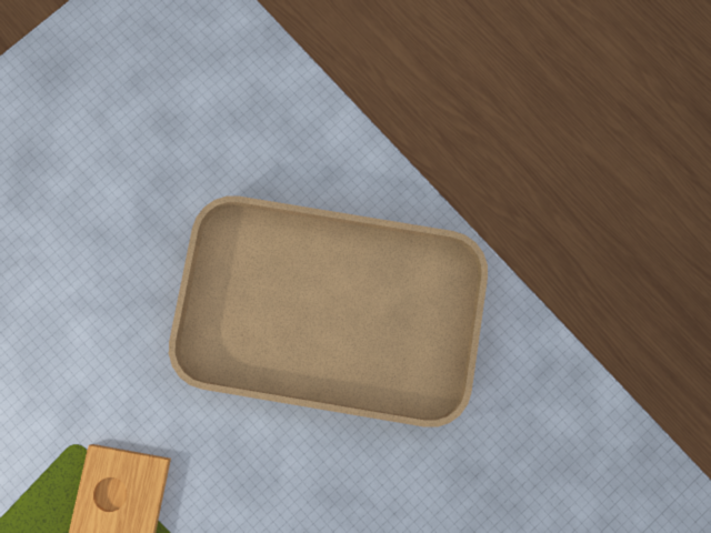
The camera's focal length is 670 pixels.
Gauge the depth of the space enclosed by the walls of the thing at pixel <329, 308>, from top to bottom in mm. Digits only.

21

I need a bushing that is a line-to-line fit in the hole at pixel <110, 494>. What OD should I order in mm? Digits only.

38

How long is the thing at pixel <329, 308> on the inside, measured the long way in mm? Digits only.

330

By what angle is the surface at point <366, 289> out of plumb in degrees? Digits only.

90

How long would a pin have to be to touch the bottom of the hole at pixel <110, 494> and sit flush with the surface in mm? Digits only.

8

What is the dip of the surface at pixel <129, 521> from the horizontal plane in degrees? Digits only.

0

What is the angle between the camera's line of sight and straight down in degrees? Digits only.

8

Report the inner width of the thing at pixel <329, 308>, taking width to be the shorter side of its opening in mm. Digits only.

209

